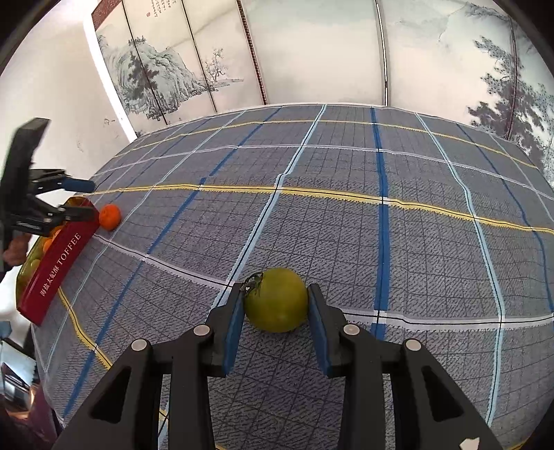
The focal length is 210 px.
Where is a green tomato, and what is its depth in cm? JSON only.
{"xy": [276, 299], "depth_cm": 10.2}
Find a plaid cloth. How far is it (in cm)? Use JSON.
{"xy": [346, 225], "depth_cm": 16.7}
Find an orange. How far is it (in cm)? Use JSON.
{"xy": [110, 217], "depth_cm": 23.2}
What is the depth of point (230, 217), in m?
0.202
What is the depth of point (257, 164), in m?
0.261
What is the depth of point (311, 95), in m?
0.698
